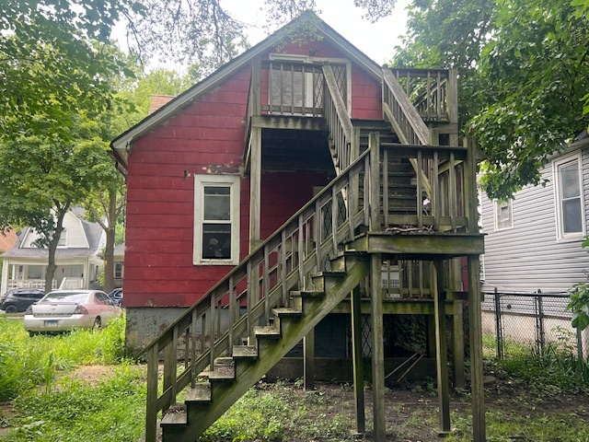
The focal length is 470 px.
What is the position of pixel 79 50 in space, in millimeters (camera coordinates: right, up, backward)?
(-2819, 2240, -6148)

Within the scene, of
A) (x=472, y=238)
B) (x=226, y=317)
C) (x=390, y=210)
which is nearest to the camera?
(x=472, y=238)

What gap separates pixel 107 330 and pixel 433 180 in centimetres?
950

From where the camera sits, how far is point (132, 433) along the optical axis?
5109mm

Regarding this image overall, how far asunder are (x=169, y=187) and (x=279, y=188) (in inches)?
94.3

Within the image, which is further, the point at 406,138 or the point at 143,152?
the point at 143,152

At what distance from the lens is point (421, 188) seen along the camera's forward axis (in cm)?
500

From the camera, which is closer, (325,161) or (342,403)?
(342,403)

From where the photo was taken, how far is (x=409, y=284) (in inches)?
303

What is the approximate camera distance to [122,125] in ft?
73.0

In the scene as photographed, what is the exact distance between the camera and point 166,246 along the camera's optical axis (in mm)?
10016

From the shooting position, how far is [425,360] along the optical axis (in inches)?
332

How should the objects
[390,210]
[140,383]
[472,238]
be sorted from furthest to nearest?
[140,383] > [390,210] > [472,238]

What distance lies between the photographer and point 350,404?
22.4 ft

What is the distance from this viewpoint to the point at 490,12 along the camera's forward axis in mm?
10000

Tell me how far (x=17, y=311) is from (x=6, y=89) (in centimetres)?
2355

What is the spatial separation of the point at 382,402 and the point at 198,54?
5.57m

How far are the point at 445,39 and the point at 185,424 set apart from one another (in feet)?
31.7

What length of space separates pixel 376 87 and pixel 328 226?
3681 millimetres

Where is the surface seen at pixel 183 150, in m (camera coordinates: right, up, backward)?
(-2.43, 1.54, -10.28)

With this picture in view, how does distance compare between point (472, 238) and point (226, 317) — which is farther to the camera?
point (226, 317)

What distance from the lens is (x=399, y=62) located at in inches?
500

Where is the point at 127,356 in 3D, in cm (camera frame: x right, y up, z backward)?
(-343, -279, -962)
